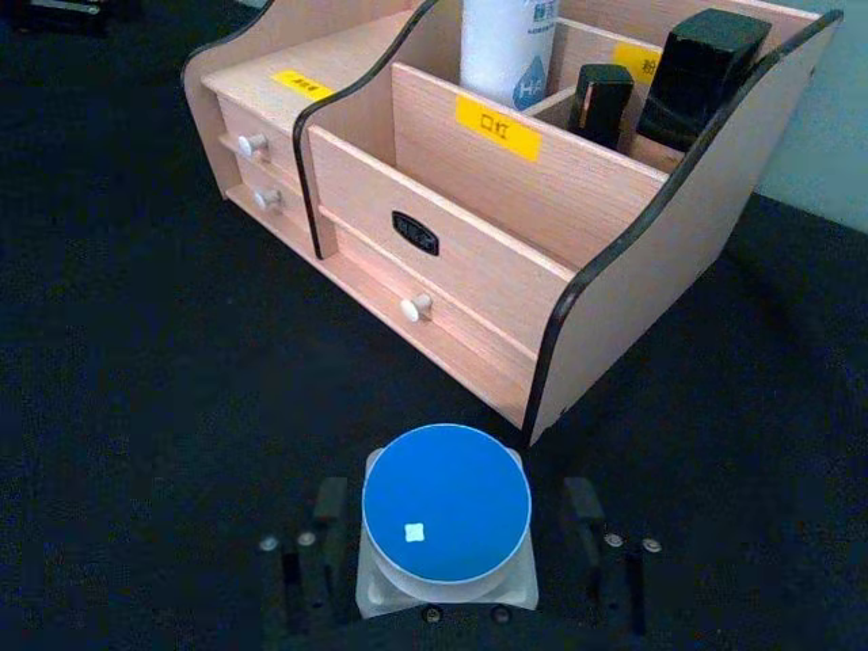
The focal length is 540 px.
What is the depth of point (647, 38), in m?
0.285
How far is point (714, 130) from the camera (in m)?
0.190
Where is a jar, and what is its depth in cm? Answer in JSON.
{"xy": [448, 505], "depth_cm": 16.4}
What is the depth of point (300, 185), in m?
0.286
